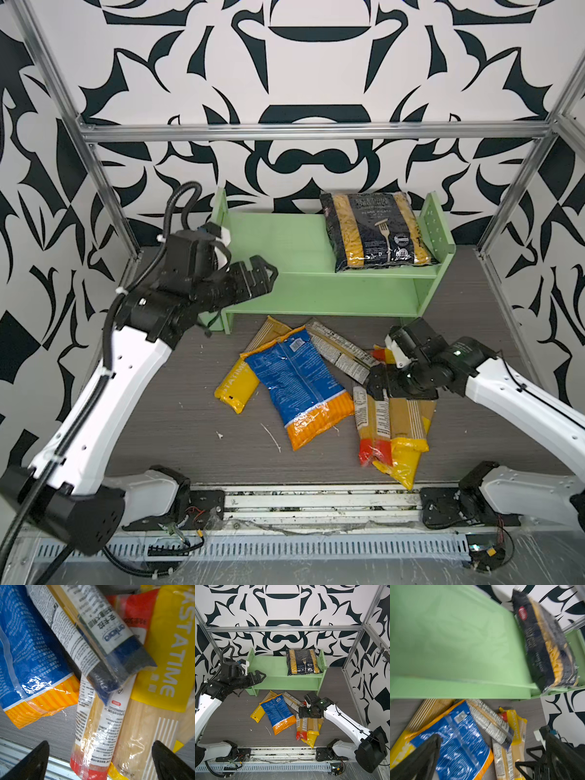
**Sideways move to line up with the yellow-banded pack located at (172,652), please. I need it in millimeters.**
Right by 84 mm

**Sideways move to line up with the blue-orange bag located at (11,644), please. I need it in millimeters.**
Left by 141 mm

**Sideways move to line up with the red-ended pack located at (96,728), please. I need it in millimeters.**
Left by 7 mm

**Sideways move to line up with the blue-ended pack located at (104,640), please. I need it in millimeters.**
Right by 5 mm

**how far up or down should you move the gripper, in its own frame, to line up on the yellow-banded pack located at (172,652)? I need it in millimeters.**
Up by 60 mm

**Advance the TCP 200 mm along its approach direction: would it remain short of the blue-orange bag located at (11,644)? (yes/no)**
No

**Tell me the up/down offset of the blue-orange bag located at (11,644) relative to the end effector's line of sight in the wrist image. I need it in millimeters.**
Up by 62 mm

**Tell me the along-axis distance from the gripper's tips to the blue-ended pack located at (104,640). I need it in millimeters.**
66 mm

